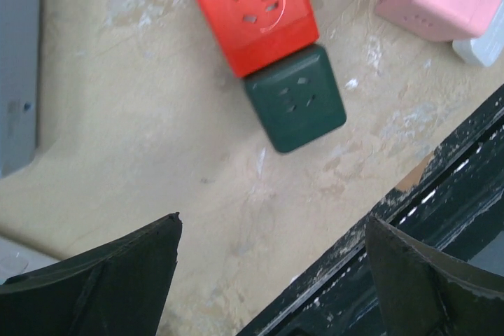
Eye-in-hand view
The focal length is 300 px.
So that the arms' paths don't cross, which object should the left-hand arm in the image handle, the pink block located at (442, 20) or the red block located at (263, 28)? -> The red block
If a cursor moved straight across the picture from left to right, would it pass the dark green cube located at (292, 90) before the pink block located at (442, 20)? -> Yes
